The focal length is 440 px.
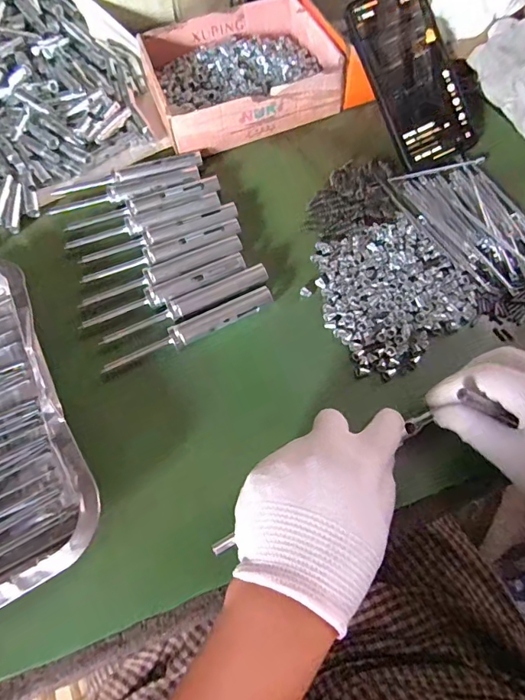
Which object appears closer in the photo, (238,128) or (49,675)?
(49,675)

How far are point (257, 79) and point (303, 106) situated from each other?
5.7cm

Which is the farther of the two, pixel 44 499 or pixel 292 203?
pixel 292 203

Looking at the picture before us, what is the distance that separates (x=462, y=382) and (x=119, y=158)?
0.382 m

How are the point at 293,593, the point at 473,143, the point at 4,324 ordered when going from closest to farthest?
the point at 293,593, the point at 4,324, the point at 473,143

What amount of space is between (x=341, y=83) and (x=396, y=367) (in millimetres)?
276

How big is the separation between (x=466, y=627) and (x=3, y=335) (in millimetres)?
459

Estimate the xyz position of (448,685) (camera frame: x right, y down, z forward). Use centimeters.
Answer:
(14.0, 25.2, 34.0)

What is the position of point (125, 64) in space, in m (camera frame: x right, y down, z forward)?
(-0.149, -0.311, 0.467)

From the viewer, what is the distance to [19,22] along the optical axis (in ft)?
1.570

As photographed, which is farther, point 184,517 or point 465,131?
point 465,131

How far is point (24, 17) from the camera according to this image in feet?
1.570

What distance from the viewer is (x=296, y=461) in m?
0.254

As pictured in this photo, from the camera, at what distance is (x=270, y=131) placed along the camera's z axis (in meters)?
0.426

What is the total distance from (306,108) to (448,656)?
1.627 ft

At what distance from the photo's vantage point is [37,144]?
1.402 feet

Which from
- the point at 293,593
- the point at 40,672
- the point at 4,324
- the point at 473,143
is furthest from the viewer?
the point at 473,143

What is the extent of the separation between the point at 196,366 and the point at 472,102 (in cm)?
35.5

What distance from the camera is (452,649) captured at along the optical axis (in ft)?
1.197

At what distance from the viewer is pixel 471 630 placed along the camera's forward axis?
37.5 cm

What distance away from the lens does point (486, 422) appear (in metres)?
0.277

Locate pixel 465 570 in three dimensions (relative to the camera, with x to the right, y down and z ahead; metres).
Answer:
(0.181, 0.197, 0.401)

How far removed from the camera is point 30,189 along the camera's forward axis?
0.414 m
